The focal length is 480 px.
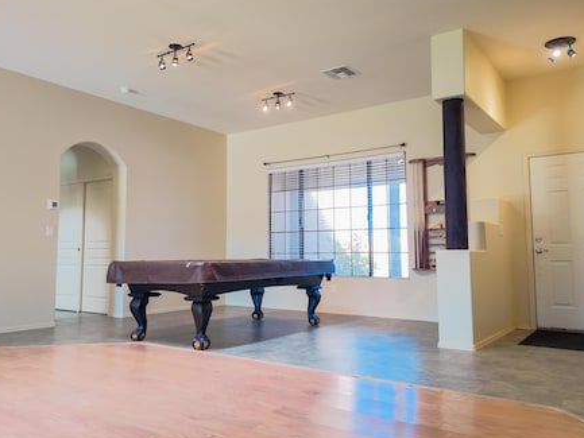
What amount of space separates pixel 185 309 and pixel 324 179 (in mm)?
2884

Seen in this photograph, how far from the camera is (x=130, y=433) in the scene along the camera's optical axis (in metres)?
2.20

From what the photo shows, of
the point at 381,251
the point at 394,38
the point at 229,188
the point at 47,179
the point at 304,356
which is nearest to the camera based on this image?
the point at 304,356

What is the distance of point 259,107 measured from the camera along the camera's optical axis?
6.82 m

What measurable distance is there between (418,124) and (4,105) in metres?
5.05

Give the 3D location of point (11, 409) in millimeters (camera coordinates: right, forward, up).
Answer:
(-1500, 2514, -1017)

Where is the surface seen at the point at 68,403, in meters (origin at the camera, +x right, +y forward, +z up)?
(-1.25, 2.63, -1.03)

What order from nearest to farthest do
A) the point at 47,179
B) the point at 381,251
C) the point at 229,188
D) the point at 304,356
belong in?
the point at 304,356 → the point at 47,179 → the point at 381,251 → the point at 229,188

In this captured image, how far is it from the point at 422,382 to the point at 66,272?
6.07 m

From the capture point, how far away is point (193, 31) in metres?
4.45

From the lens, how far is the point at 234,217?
27.0 ft

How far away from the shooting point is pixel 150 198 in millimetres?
6924

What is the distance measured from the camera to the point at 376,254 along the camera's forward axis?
6.79 metres

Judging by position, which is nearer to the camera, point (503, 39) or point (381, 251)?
point (503, 39)

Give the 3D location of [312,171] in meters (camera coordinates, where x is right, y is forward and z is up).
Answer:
(0.30, 7.48, 0.73)

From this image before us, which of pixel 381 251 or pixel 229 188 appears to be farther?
pixel 229 188

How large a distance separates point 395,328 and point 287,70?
319 cm

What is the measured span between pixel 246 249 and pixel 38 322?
3.48 m

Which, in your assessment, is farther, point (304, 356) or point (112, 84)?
point (112, 84)

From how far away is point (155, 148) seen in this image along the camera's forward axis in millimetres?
7058

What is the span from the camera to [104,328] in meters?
5.44

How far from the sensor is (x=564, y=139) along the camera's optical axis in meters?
5.62

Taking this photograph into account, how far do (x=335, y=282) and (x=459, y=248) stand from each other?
2816 mm
